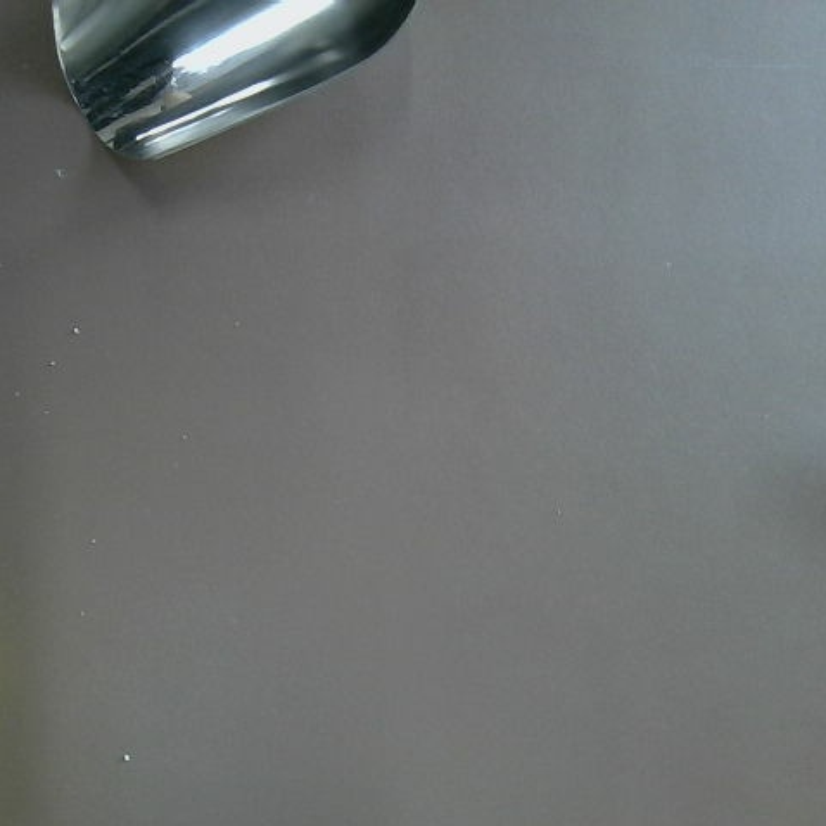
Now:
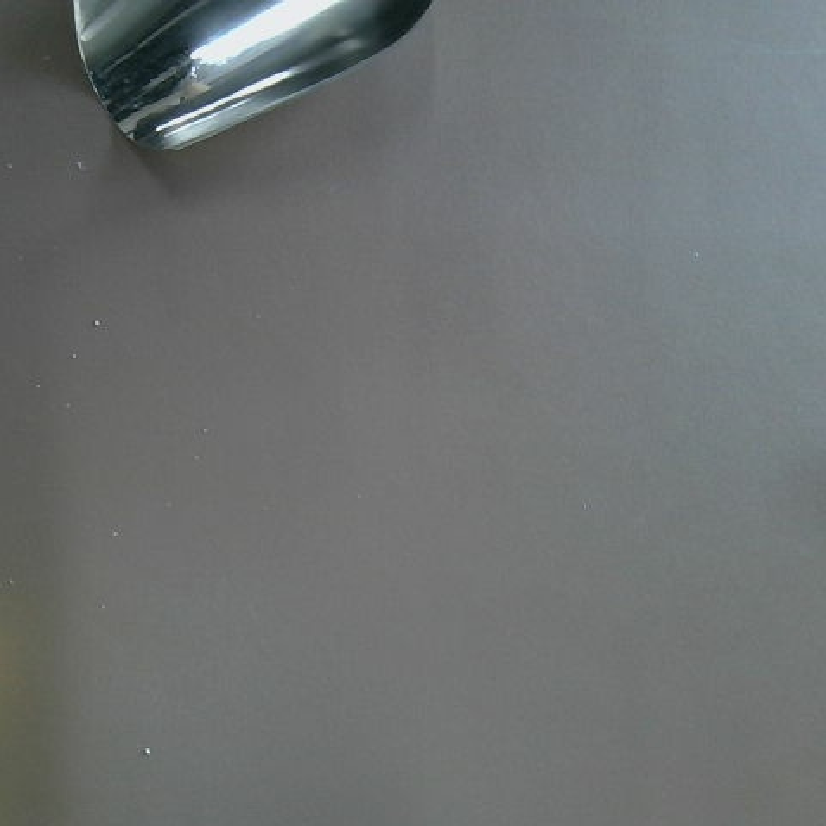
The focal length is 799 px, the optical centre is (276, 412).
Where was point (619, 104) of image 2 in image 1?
[592, 117]
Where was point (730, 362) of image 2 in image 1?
[700, 370]
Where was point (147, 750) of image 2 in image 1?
[126, 756]
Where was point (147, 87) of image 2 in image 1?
[127, 96]
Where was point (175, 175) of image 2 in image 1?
[154, 184]
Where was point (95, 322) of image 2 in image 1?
[75, 329]
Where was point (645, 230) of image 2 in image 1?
[617, 241]
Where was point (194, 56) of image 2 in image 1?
[176, 65]
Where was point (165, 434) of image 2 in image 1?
[144, 441]
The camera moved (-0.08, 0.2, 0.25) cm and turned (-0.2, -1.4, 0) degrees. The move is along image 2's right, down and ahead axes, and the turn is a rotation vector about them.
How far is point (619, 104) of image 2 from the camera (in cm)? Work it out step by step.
Match in image 1: (592, 117)
Lens distortion: small
With the camera's turn undone = (592, 117) rotated by (0.2, 1.4, 0) degrees = (615, 111)
Disparity in y = 111 - 104 = 7 px, too small to triangulate
Depth: about 33.3 cm
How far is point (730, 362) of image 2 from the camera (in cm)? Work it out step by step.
Match in image 1: (700, 370)
Lens distortion: small
With the camera's turn undone = (700, 370) rotated by (0.2, 1.4, 0) degrees = (725, 367)
Disparity in x = 725 - 730 = -5 px, too small to triangulate
Depth: about 34.4 cm
